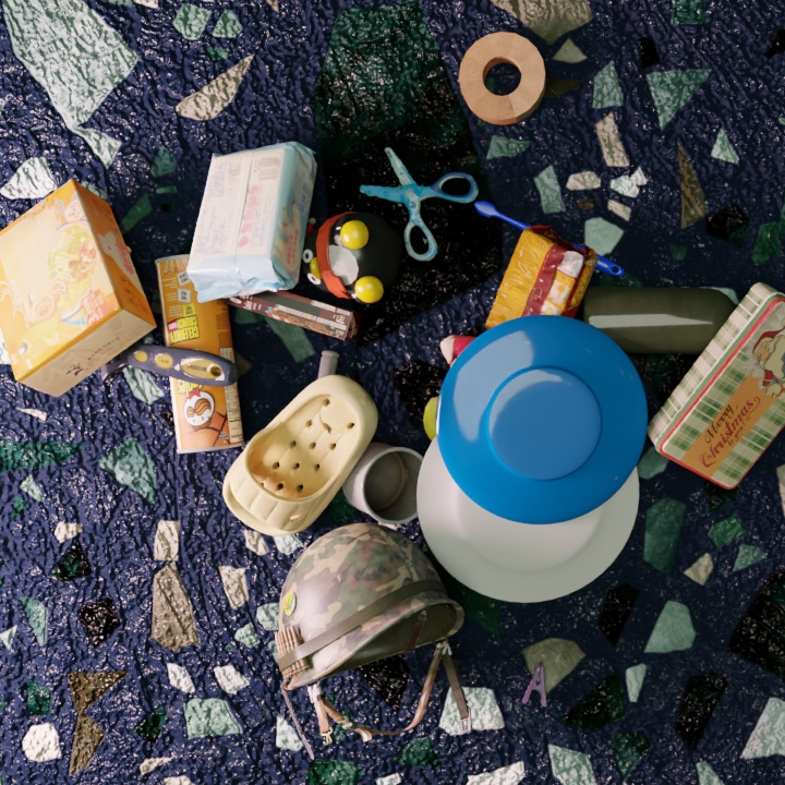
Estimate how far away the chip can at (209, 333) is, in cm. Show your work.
Edges: (187, 255), (209, 450)
Actual size parallel to the image plane ≈ 22.2 cm
Size in the image = sqrt((209 - 187)^2 + (450 - 255)^2) = 196 px
Focal length ≈ 1000 px
Distance = focal length * actual size / size in the image = 1000 * 22.2 / 196 = 113.3 cm
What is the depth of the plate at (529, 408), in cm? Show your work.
Edges: (437, 420), (647, 420)
Actual size parallel to the image plane ≈ 21.9 cm
Size in the image = 647 - 437 = 210 px
Distance = focal length * actual size / size in the image = 1000 * 21.9 / 210 = 104.3 cm
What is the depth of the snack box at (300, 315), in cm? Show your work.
Edges: (229, 298), (354, 337)
Actual size parallel to the image plane ≈ 14.6 cm
Size in the image = sqrt((354 - 229)^2 + (337 - 298)^2) = 131 px
Distance = focal length * actual size / size in the image = 1000 * 14.6 / 131 = 111.5 cm
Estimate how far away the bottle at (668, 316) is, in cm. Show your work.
Edges: (581, 309), (734, 309)
Actual size parallel to the image plane ≈ 16.3 cm
Size in the image = 734 - 581 = 153 px
Distance = focal length * actual size / size in the image = 1000 * 16.3 / 153 = 106.5 cm
